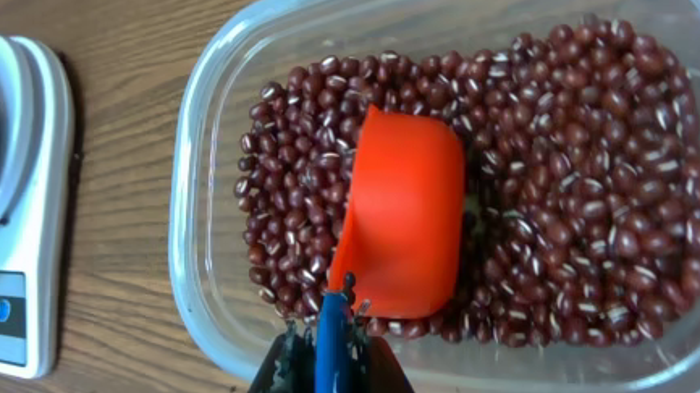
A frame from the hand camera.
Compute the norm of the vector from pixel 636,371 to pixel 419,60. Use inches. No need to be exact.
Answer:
5
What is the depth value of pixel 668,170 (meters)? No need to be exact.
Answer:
0.13
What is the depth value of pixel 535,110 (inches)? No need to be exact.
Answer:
6
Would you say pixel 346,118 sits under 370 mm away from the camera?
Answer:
yes
